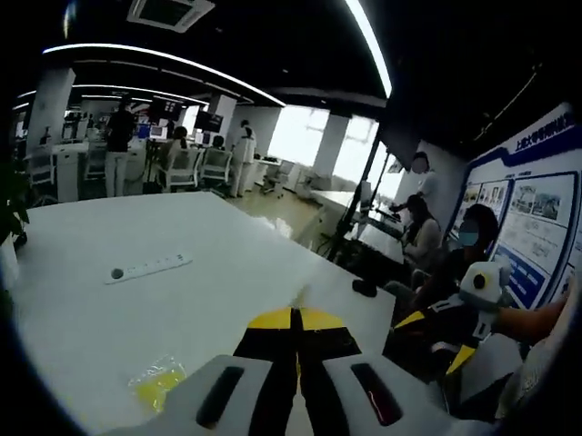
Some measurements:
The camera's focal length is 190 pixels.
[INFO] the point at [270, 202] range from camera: 4.14 metres.
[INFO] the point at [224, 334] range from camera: 0.33 metres.
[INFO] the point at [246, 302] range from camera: 0.44 metres.
